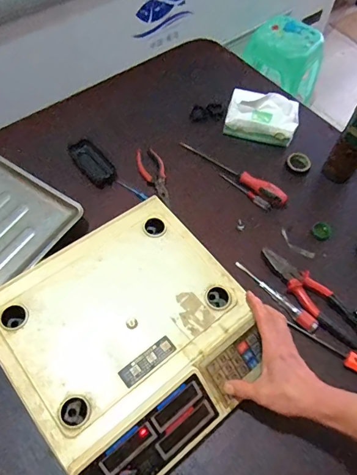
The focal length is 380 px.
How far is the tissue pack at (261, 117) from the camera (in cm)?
80.3
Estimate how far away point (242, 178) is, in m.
0.740
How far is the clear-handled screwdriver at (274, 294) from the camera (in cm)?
63.6
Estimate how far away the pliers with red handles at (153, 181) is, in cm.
74.5
